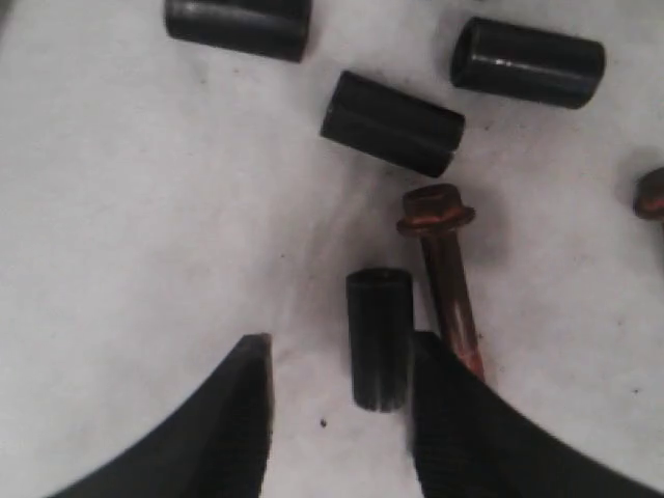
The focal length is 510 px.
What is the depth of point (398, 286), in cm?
13.0
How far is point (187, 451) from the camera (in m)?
0.072
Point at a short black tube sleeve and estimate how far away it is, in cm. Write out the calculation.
Location: (381, 336)
Endpoints: (378, 267), (384, 411)
Apparent size = sqrt((384 - 378)**2 + (411 - 267)**2) = 144 px
Real size ~ 3.7 cm
Depth = focal length * real size / apparent size = 510 * 3.7 / 144 = 13.1 cm
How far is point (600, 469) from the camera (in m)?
0.066
